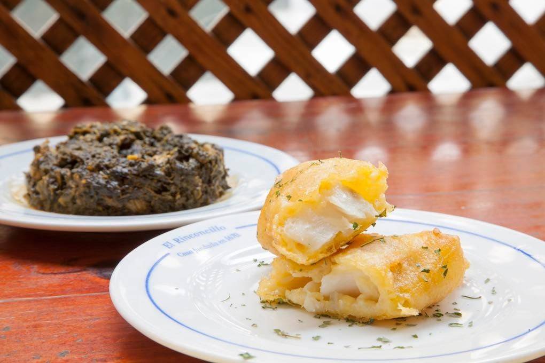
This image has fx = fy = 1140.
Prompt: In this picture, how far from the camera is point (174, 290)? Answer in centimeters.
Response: Roughly 43.2 cm.

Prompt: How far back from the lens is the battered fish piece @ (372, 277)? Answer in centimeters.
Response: Roughly 41.6 cm.

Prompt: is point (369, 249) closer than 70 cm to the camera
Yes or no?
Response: Yes.

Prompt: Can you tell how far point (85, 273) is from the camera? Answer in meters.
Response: Roughly 0.495 m.

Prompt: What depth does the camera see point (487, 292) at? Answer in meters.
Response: Roughly 0.440 m.

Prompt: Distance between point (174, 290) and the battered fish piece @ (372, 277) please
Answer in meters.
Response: Roughly 0.075 m.

